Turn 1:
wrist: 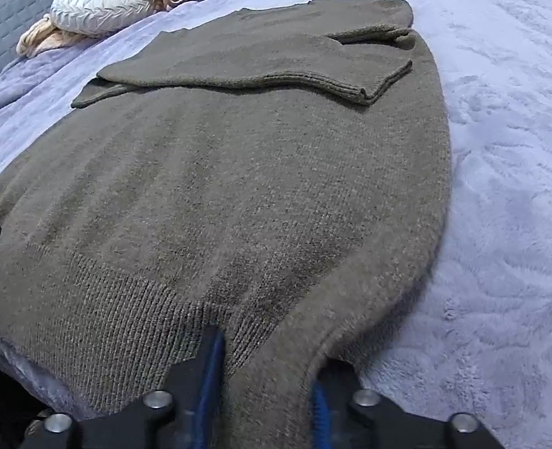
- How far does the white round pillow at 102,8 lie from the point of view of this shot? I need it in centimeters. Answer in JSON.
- {"result_cm": 72.4}
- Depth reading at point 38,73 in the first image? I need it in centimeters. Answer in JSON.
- {"result_cm": 72.8}
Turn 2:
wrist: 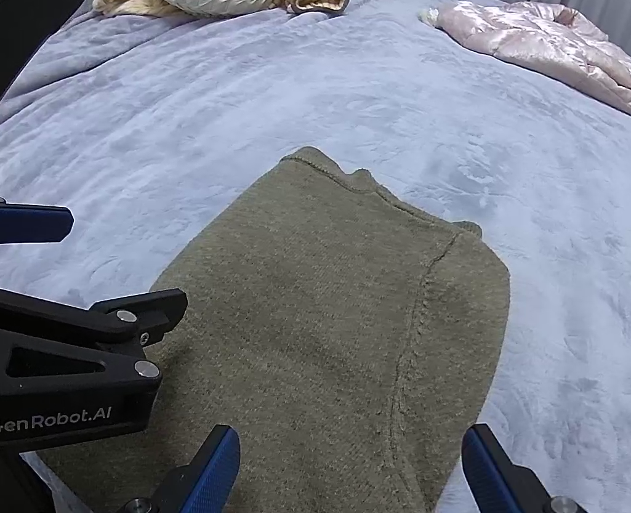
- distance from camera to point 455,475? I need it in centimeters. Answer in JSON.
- {"result_cm": 16.9}
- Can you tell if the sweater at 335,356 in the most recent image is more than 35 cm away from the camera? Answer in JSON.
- {"result": false}
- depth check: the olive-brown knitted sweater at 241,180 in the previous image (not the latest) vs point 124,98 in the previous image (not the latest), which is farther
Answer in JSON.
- {"result": "point 124,98 in the previous image (not the latest)"}
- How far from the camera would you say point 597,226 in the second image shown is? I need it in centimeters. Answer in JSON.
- {"result_cm": 30.2}
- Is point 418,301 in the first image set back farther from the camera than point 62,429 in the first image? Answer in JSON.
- {"result": true}
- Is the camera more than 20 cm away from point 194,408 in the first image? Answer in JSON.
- {"result": false}
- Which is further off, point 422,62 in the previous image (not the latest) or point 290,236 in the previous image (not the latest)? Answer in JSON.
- {"result": "point 422,62 in the previous image (not the latest)"}
